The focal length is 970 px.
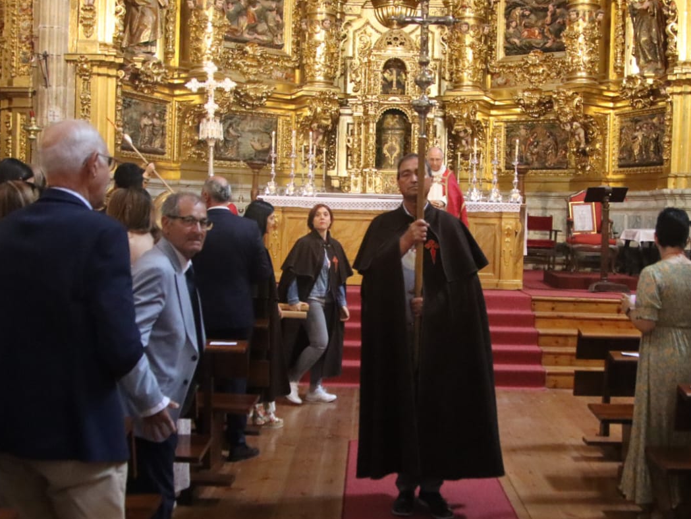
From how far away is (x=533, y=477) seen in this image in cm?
638

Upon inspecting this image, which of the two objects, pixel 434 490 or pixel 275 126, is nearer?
pixel 434 490

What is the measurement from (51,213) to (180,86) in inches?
525

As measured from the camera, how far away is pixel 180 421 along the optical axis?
215 inches

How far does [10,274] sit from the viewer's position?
296 cm

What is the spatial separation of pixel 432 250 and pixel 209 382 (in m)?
1.53

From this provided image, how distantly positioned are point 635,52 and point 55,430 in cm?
1391

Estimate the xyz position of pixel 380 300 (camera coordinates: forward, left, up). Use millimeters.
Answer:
(5434, -197, -229)

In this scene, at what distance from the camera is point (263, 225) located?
8.05 meters

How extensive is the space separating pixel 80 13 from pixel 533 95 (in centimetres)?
743

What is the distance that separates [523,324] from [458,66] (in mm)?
7351

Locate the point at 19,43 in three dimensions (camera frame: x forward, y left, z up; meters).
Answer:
(14.29, 4.71, 3.13)

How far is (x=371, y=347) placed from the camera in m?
5.41

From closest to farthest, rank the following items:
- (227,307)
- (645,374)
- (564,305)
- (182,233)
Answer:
(182,233)
(645,374)
(227,307)
(564,305)

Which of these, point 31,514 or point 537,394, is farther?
point 537,394

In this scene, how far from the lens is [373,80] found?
1702 cm

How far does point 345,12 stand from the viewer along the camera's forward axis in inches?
678

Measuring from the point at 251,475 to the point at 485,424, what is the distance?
186 cm

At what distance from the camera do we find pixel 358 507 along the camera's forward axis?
567 centimetres

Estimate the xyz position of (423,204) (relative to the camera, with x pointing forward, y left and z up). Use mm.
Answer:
(5235, -426, 301)

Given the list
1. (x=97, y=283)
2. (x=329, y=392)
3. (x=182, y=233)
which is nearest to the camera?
(x=97, y=283)

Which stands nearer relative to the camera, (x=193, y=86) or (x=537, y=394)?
(x=537, y=394)

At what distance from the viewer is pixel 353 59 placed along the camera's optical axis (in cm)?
1721
